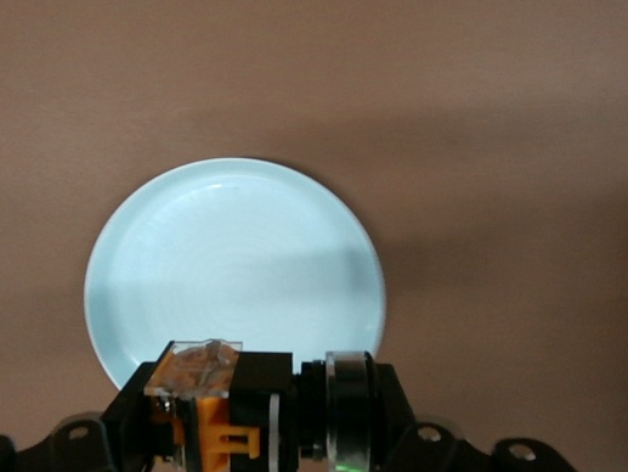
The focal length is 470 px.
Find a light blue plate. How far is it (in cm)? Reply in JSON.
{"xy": [227, 248], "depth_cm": 30.1}
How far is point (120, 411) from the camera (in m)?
0.123
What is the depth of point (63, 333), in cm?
31.2
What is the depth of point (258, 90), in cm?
29.0
